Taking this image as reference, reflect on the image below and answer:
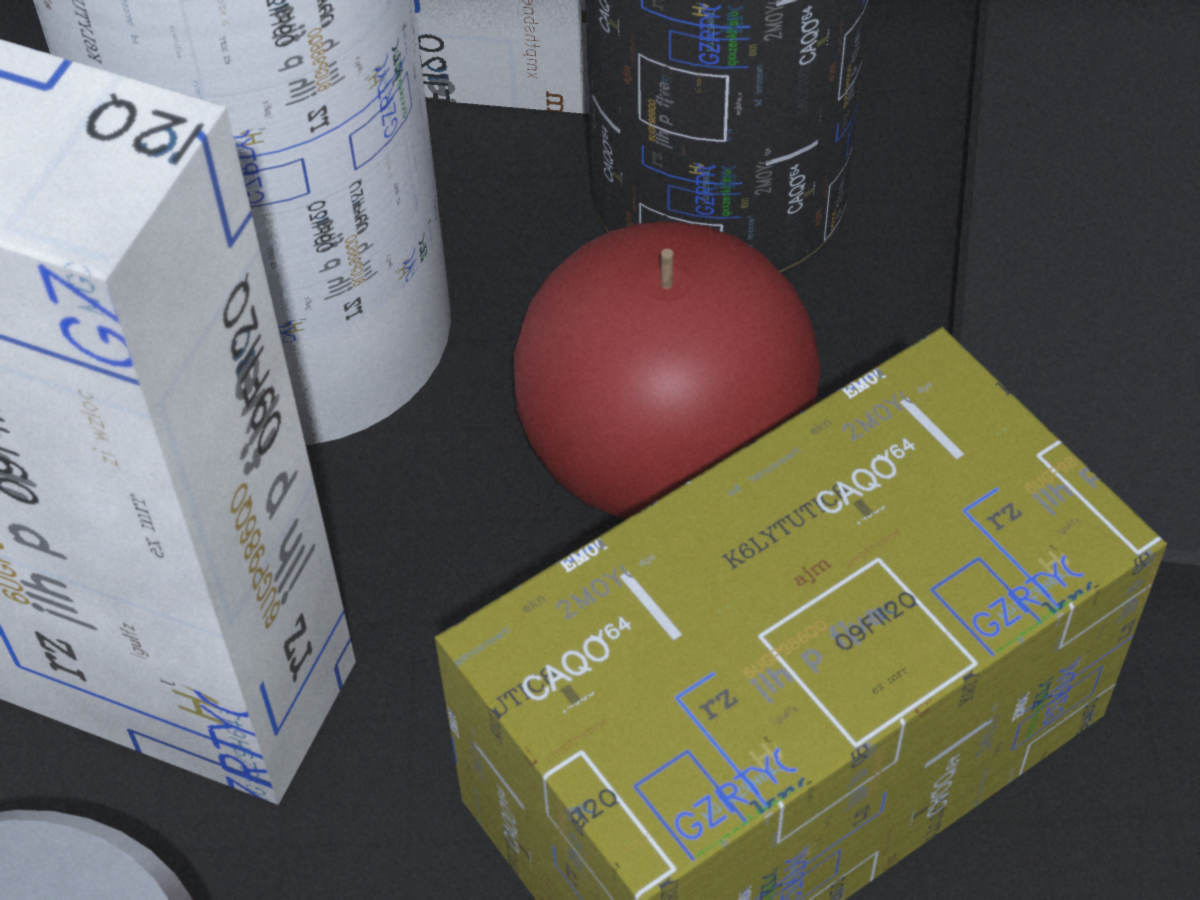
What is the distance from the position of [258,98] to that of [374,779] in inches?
5.81

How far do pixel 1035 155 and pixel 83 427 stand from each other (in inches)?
11.16

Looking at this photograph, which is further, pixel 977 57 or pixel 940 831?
pixel 977 57

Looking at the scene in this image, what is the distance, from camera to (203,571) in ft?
1.244

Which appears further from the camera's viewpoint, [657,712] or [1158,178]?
[1158,178]

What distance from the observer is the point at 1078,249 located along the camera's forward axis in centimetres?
52.5

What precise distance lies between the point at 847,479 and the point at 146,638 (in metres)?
0.139

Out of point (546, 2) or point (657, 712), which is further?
point (546, 2)

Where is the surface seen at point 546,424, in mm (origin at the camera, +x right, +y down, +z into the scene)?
(-12, -6, 463)

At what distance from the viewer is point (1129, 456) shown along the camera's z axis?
1.607 feet

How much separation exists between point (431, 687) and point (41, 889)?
99 millimetres

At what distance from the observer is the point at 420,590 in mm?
487

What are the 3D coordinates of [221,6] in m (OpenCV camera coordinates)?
(-0.070, -0.082, 0.396)

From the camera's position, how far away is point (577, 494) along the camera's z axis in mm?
475

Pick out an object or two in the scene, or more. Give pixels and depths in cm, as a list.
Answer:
- box (802, 650): 39.4 cm

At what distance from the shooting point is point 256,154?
42.9 cm

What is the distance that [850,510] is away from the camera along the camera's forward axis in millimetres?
412

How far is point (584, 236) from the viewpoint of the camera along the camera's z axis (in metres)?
0.547
